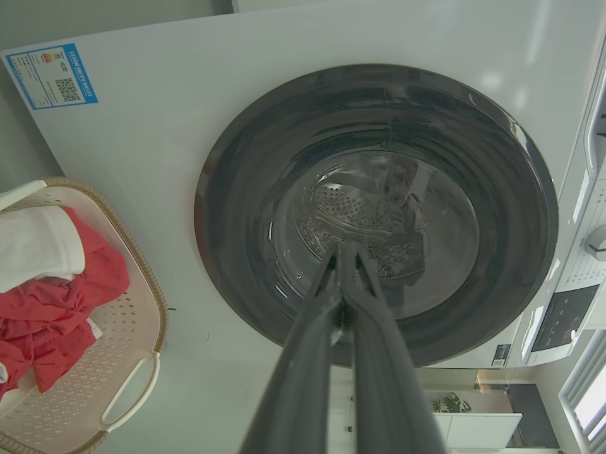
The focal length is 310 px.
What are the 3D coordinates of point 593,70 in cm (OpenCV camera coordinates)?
(30.4, -16.7, 28.4)

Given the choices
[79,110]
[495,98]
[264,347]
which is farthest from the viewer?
[264,347]

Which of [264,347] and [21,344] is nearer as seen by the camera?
[21,344]

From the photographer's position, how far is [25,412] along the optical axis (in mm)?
410

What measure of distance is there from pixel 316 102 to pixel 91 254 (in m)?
0.338

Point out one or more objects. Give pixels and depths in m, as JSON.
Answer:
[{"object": "laundry basket", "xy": [125, 340], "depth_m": 0.503}]

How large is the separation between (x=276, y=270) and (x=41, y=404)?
361 mm

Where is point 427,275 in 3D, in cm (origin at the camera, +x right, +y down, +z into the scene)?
(20.4, 7.9, 47.9)

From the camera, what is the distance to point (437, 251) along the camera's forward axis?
1.492ft

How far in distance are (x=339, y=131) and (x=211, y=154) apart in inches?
6.20

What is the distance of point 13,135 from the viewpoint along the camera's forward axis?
0.466 metres

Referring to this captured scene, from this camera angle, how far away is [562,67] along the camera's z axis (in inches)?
11.49

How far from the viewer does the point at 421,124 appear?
334 millimetres

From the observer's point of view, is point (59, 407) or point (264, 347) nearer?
point (59, 407)

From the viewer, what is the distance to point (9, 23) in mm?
426

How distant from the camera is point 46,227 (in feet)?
1.243

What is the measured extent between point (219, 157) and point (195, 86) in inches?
3.43

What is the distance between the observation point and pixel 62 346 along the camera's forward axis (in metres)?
0.445
